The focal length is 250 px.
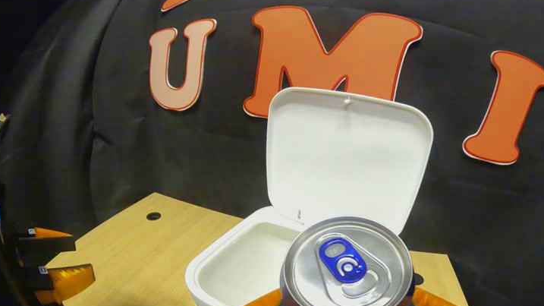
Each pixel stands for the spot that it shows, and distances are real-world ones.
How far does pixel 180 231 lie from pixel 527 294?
3.920 feet

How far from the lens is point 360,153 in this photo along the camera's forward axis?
0.856ft

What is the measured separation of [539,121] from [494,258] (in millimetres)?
499

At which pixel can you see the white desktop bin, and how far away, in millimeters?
(234, 276), 271 millimeters

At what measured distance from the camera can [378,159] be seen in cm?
25.2

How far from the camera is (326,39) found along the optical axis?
433 mm

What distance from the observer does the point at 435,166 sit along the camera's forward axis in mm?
449

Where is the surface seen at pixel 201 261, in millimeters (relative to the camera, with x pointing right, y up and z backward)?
(-82, -123, -226)

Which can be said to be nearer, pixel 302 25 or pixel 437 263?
pixel 302 25

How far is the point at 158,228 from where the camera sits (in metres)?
0.756

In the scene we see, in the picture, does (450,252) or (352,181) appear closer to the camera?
(352,181)

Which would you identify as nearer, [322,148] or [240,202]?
[322,148]

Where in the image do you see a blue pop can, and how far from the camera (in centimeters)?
(347, 275), 9.3 centimeters

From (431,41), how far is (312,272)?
48.6 cm

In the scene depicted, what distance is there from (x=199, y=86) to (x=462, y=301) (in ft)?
3.179

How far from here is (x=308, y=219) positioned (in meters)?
0.326

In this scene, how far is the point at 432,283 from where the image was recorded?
0.463m

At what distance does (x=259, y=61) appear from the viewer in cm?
51.6

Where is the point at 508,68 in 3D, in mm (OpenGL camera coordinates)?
(442, 226, -282)
